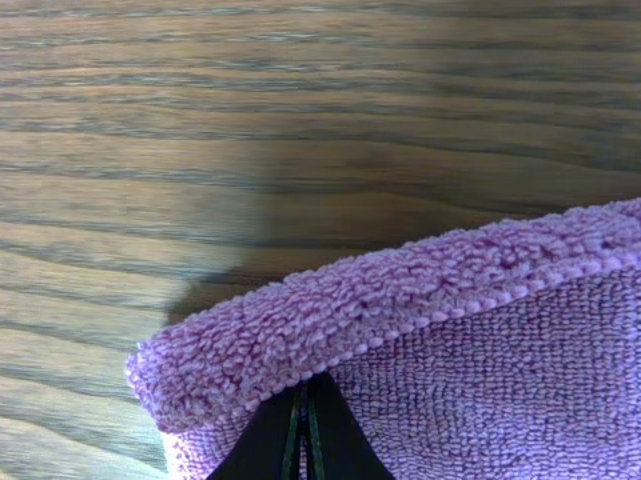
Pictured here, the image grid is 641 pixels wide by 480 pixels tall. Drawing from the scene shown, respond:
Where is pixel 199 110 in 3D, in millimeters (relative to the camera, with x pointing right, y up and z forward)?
(-27, 29, 94)

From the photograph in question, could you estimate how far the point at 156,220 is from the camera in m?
0.098

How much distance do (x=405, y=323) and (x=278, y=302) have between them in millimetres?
24

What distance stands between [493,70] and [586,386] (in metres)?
0.065

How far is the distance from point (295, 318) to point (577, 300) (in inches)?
2.14

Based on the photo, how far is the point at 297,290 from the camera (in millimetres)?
85

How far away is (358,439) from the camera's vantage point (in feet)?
0.211

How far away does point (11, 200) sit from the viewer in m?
0.102

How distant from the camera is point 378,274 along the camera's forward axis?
82mm

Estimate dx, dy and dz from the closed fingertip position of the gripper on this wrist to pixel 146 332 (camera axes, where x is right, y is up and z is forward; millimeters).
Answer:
(-36, 12, 6)

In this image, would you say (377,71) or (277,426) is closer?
(277,426)

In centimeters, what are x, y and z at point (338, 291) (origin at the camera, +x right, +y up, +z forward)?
(0.3, -1.0, 8.1)

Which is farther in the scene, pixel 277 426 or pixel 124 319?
pixel 124 319

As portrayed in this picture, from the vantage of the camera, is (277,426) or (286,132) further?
(286,132)

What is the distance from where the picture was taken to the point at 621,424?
8.8cm

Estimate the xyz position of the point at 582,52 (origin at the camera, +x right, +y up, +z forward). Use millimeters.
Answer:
(50, 36, 85)

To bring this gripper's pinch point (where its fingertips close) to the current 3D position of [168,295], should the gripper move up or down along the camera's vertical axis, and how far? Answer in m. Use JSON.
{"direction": "up", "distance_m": 0.021}

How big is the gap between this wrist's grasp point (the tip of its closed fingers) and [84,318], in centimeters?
5.5

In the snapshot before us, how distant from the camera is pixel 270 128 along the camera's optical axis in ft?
0.306

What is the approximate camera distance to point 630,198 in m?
0.086

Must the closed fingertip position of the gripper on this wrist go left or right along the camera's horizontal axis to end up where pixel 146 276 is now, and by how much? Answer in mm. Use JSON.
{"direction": "left", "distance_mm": 36}

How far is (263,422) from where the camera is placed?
0.225 ft

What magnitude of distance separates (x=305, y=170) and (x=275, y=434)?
0.053 metres

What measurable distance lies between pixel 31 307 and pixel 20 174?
0.109ft

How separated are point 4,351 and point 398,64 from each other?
0.118 metres
